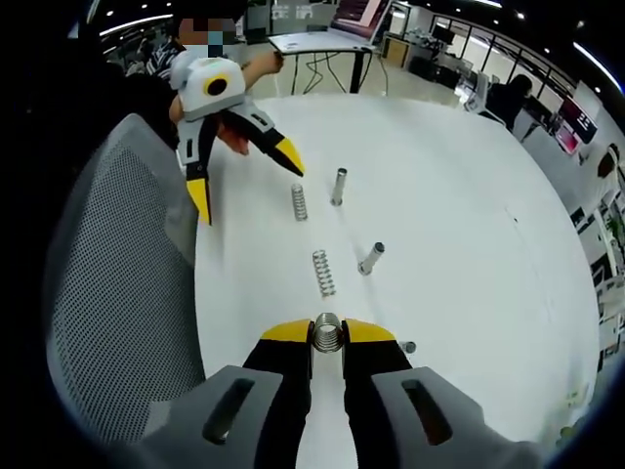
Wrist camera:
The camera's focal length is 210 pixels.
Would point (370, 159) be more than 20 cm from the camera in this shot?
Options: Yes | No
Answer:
Yes
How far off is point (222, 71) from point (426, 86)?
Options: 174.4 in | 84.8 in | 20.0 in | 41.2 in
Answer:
174.4 in
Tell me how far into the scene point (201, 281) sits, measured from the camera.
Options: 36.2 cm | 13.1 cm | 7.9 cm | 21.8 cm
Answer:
21.8 cm
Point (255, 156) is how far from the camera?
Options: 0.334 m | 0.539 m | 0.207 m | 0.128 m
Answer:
0.334 m
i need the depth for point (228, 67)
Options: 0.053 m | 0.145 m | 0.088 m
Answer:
0.145 m
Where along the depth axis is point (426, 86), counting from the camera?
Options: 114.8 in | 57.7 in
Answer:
114.8 in
